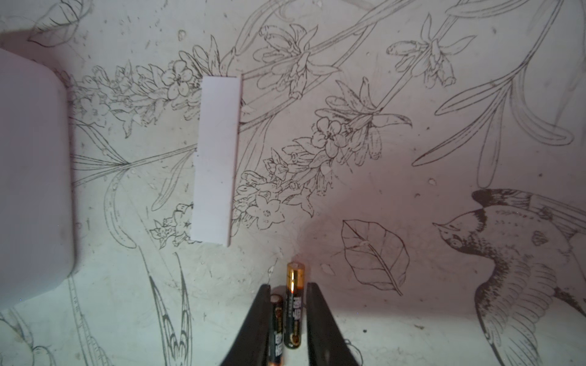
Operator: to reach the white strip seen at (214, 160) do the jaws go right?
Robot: No.
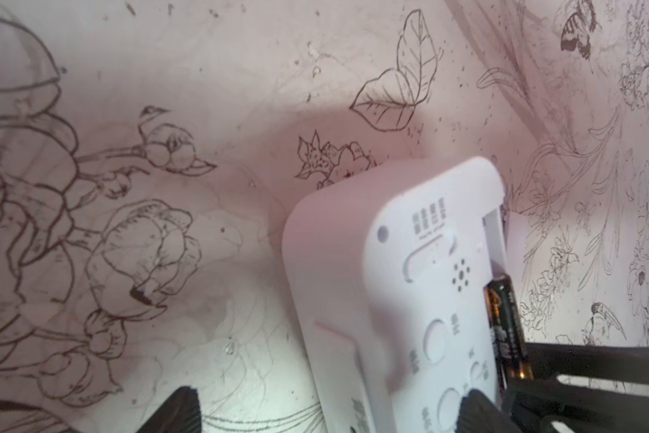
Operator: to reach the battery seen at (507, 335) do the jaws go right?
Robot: Yes.
